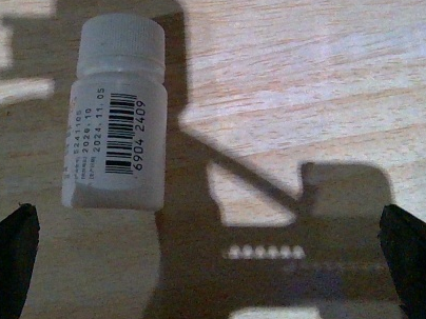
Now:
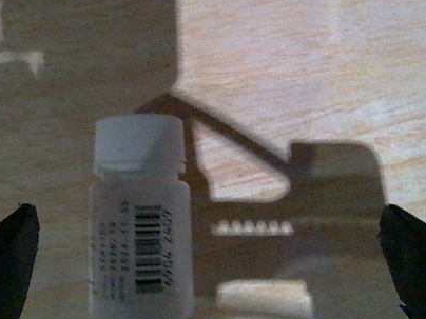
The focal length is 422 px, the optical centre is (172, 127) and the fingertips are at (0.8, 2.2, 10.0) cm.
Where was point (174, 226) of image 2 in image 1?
[148, 117]
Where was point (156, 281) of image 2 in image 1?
[126, 164]
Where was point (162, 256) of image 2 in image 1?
[134, 142]
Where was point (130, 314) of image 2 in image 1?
[97, 192]
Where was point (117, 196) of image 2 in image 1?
[94, 85]
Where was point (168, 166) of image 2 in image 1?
[146, 66]
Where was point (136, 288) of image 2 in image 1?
[106, 168]
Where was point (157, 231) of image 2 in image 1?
[130, 117]
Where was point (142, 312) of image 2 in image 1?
[110, 191]
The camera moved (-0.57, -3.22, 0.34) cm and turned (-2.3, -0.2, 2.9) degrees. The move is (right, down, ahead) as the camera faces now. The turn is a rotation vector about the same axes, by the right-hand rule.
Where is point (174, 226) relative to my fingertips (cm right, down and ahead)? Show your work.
Match in image 1: (148, 117)
Lens distortion: small
With the camera's turn undone = (148, 117) rotated by (2.3, 0.2, -2.9) degrees = (149, 101)
Shift in y = 101 - 226 = -125 px
Pixels from centre = 101 - 127 = -26 px
Depth = (focal length * move down - pixels from centre * move ahead) / shift = (422 * (-3.22) - (-26) * 0.34) / (-125) = (-1358.84 - (-8.84)) / (-125) = -1350 / (-125) = 10.8 cm
Right of the camera = (x - centre x) * depth / focal length = (174 - 172) * 10.8 / 422 = 0.1 cm
Down from the camera = (y - centre y) * depth / focal length = (226 - 127) * 10.8 / 422 = 2.5 cm
From the fingertips = (right, down, depth) - fingertips = (0.1, 2.5, 10.8) - (0.8, 2.2, 10.0) = (-0.7, 0.3, 0.8) cm
Between the fingers? maybe
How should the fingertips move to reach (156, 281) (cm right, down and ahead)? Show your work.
Match in image 1: (126, 164)
Lens distortion: small
With the camera's turn undone = (126, 164) rotated by (2.3, 0.2, -2.9) degrees = (129, 149)
Shift in y = 149 - 281 = -132 px
Pixels from centre = 149 - 127 = 22 px
Depth = (focal length * move down - pixels from centre * move ahead) / shift = (422 * (-3.22) - 22 * 0.34) / (-132) = (-1358.84 - 7.48) / (-132) = -1366.32 / (-132) = 10.4 cm
Right of the camera = (x - centre x) * depth / focal length = (156 - 172) * 10.4 / 422 = -0.4 cm
Down from the camera = (y - centre y) * depth / focal length = (281 - 127) * 10.4 / 422 = 3.8 cm
From the fingertips = (right, down, depth) - fingertips = (-0.4, 3.8, 10.4) - (0.8, 2.2, 10.0) = (-1.2, 1.6, 0.4) cm
Between the fingers? maybe
